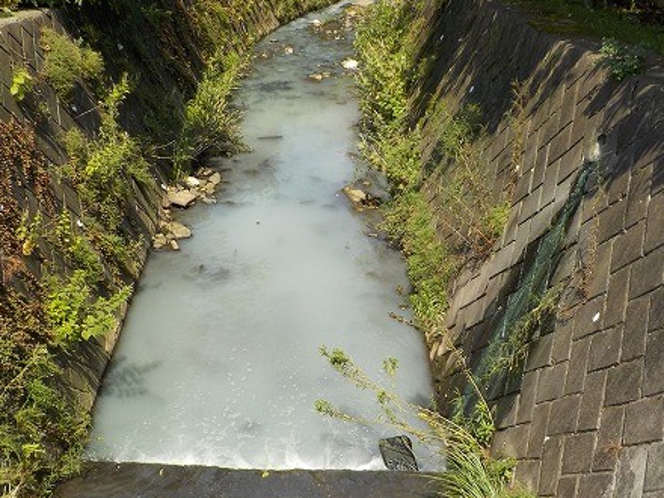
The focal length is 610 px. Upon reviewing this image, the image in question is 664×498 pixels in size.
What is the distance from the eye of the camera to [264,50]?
15187 millimetres

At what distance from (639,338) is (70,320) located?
15.7 feet

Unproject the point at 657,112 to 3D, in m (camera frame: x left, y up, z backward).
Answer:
(-2.47, 1.03, -4.66)

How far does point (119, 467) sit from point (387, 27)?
1261 cm

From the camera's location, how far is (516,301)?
215 inches

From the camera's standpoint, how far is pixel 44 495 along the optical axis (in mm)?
4859

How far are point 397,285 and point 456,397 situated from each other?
2.07m

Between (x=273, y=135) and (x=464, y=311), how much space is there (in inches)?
237

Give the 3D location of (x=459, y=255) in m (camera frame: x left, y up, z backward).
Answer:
(-1.48, -0.08, -7.02)

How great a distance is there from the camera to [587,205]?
4998 mm

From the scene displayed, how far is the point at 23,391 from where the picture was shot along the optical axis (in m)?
4.98

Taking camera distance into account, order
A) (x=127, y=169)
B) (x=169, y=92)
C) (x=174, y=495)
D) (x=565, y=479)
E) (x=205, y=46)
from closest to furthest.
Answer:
1. (x=565, y=479)
2. (x=174, y=495)
3. (x=127, y=169)
4. (x=169, y=92)
5. (x=205, y=46)

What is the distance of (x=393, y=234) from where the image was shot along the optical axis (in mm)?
8443

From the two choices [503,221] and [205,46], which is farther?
[205,46]

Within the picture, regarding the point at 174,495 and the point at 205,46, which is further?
the point at 205,46

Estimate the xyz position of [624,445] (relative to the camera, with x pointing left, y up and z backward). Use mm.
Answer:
(-1827, -1233, -3730)

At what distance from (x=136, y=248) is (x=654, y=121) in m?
5.66

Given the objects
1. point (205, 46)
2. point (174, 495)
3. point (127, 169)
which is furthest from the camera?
point (205, 46)

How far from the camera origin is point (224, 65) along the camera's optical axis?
12.8 m

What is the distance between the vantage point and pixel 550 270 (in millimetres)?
5133

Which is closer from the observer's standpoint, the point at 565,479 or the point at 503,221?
the point at 565,479

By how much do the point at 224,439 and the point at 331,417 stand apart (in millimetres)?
1031

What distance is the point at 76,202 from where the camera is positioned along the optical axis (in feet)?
22.1
